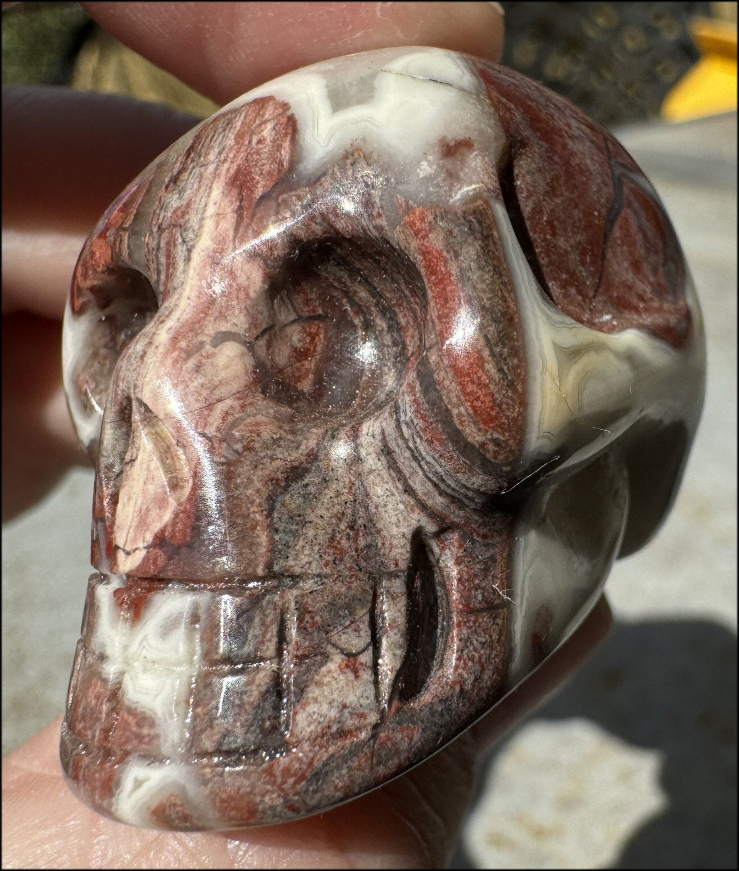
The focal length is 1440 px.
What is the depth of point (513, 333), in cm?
8.2
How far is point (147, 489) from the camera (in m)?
0.086
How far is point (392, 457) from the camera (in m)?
0.085
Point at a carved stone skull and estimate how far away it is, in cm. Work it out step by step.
Pixel: (359, 430)
Endpoints: (166, 822), (527, 80)
Apparent size = √((527 − 166)² + (822 − 80)²) = 825 px
True size ≈ 4.9 cm
Depth = focal length × true size ÷ apparent size = 1440 × 4.9 ÷ 825 = 8.6 cm
